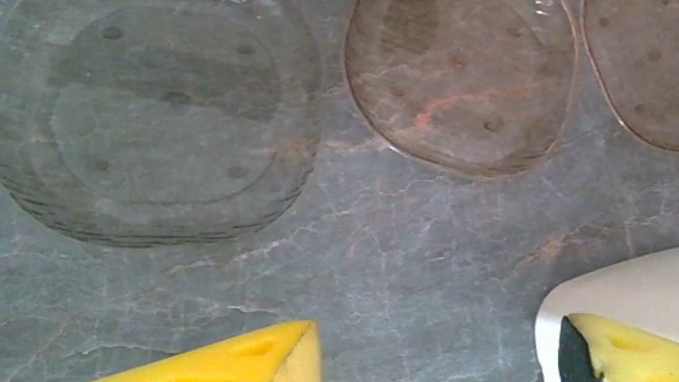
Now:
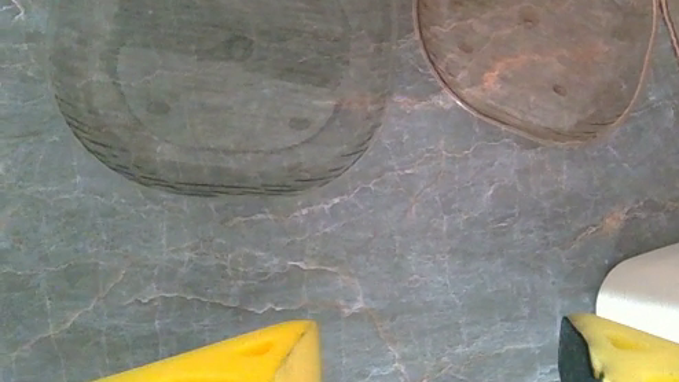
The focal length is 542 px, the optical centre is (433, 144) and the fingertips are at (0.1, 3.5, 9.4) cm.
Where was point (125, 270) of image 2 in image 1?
[66, 323]
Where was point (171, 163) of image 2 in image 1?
[111, 217]
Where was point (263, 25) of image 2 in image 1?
[198, 81]
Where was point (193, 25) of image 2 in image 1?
[130, 85]
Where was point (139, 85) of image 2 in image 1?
[78, 145]
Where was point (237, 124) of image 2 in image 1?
[175, 176]
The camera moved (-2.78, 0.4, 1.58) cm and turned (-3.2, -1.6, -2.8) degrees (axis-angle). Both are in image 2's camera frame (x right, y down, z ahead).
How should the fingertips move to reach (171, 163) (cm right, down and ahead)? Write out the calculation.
Match in image 1: (111, 217)
Lens distortion: small
Without the rotation = (111, 217) rotated by (3.2, 1.6, 2.8) degrees = (130, 170)
Disparity in x = 130 - 171 = -41 px
Pixels from centre = 130 - 433 = -303 px
Depth = (focal length * move right - pixels from centre * move ahead) / disparity = (542 * (-2.78) - (-303) * 1.58) / (-41) = (-1506.76 - (-478.74)) / (-41) = -1028.02 / (-41) = 25.1 cm
Right of the camera = (x - centre x) * depth / focal length = (171 - 433) * 25.1 / 542 = -12.1 cm
Down from the camera = (y - centre y) * depth / focal length = (163 - 144) * 25.1 / 542 = 0.9 cm
From the fingertips = (right, down, depth) - fingertips = (-12.1, 0.9, 25.1) - (0.1, 3.5, 9.4) = (-12.2, -2.6, 15.7) cm
Between the fingers? no
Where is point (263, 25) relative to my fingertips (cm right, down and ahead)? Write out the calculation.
Match in image 1: (198, 81)
Lens distortion: small
Without the rotation = (198, 81) rotated by (3.2, 1.6, 2.8) degrees = (218, 40)
Disparity in x = 218 - 263 = -45 px
Pixels from centre = 218 - 433 = -215 px
Depth = (focal length * move right - pixels from centre * move ahead) / disparity = (542 * (-2.78) - (-215) * 1.58) / (-45) = (-1506.76 - (-339.7)) / (-45) = -1167.06 / (-45) = 25.9 cm
Right of the camera = (x - centre x) * depth / focal length = (263 - 433) * 25.9 / 542 = -8.1 cm
Down from the camera = (y - centre y) * depth / focal length = (25 - 144) * 25.9 / 542 = -5.7 cm
From the fingertips = (right, down, depth) - fingertips = (-8.1, -5.7, 25.9) - (0.1, 3.5, 9.4) = (-8.2, -9.2, 16.5) cm
Between the fingers? no
